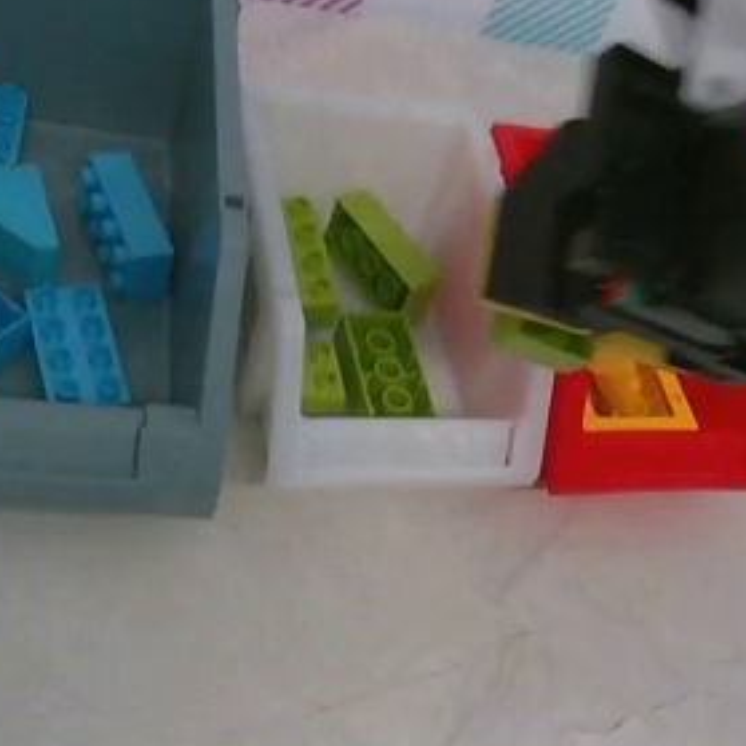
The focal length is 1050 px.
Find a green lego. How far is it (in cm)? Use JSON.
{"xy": [367, 241], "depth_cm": 50.8}
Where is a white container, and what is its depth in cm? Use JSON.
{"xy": [426, 161], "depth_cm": 51.0}
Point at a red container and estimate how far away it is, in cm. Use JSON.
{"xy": [731, 455], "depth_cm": 49.0}
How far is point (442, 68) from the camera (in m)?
0.655
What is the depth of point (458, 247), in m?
0.498
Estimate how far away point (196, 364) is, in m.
0.392
